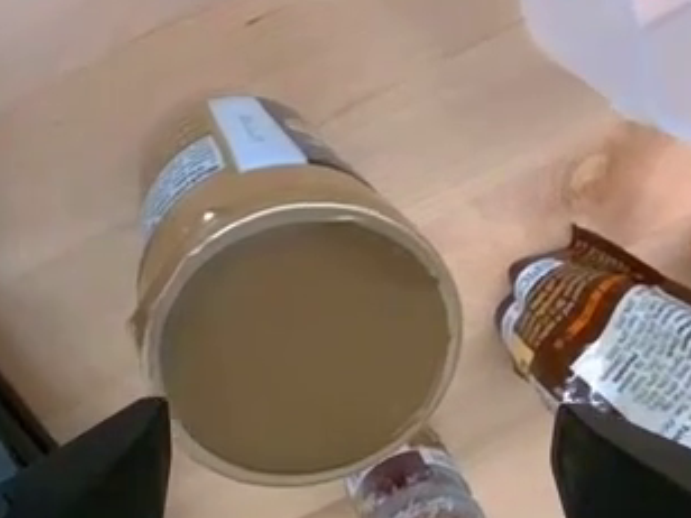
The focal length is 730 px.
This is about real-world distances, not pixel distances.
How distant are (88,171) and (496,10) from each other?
13.2 centimetres

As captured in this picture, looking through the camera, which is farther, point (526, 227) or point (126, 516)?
point (526, 227)

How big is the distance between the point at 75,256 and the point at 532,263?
155 mm

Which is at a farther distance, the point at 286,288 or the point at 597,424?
the point at 286,288

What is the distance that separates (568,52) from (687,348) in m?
0.09

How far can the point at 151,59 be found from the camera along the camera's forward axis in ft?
0.68

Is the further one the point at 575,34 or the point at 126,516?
the point at 575,34

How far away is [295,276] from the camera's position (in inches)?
4.94

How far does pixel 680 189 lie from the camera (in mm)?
273

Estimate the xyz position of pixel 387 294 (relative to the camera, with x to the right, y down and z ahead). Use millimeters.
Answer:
(7, 7, 131)

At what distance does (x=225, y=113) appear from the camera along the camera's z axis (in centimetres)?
18.2

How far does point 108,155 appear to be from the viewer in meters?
0.21

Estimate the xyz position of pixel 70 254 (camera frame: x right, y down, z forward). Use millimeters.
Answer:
(-87, -1, 222)

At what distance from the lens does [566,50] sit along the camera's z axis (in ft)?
0.73

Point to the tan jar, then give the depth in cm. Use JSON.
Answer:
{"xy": [299, 337], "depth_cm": 13.0}

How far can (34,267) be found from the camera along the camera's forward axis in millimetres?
221

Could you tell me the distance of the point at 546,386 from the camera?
0.24 meters

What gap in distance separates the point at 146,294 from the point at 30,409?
0.460ft

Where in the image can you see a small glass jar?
(418,516)
